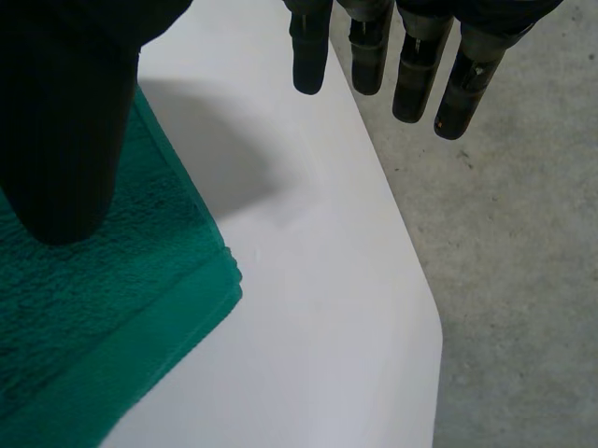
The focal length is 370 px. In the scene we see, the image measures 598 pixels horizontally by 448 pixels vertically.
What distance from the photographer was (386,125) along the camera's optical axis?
1.697 ft

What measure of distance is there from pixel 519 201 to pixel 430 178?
0.116 meters

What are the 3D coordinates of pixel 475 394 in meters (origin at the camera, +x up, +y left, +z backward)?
(-0.281, -0.290, -0.590)

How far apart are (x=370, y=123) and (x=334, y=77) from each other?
0.090 metres

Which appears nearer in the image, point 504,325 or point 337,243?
point 337,243

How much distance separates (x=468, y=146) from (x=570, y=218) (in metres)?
0.156

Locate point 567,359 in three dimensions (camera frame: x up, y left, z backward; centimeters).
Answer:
(-19.7, -38.5, -51.6)

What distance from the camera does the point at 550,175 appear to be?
456 millimetres

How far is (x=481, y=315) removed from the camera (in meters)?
0.547

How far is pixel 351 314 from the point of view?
0.346 metres

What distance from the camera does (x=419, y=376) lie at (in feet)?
1.465

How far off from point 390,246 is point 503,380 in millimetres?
308

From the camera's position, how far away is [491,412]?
1.932ft

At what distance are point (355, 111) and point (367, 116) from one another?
30mm

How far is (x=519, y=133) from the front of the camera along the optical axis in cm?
45.6

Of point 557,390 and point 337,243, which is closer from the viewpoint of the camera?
point 337,243

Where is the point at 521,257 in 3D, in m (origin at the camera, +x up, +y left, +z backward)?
(-0.050, -0.309, -0.499)

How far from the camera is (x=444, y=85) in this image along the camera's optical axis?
0.471 meters

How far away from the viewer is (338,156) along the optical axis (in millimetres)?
418

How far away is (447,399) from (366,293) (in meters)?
0.372
